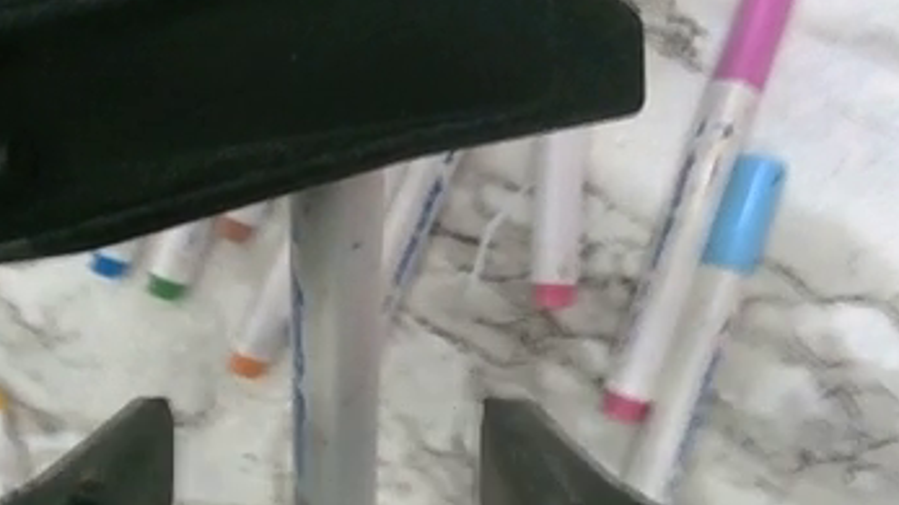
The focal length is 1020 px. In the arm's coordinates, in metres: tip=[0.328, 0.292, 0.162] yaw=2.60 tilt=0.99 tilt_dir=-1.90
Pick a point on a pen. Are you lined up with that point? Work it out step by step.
Pen: at (724, 115)
Spot straight below the gripper: (499, 392)
Offset right in the picture ~ 0.062 m
Offset up in the picture ~ 0.071 m
Picture right, in the arm's axes = (cos(yaw), sin(yaw)) = (cos(2.60), sin(2.60)) = (-0.857, 0.516)
Picture up, in the arm's axes = (-sin(yaw), cos(yaw)) = (-0.516, -0.857)
Move = offset right * picture right + offset up * picture up = 0.062 * (-0.857, 0.516) + 0.071 * (-0.516, -0.857) = (-0.090, -0.029) m
New position = tip + move = (0.328, 0.292) + (-0.090, -0.029) = (0.238, 0.263) m
Length of the move = sqrt((-0.090)**2 + (-0.029)**2) = 0.095 m
Lined up (within 0.02 m)? 0.095 >= 0.02, so no
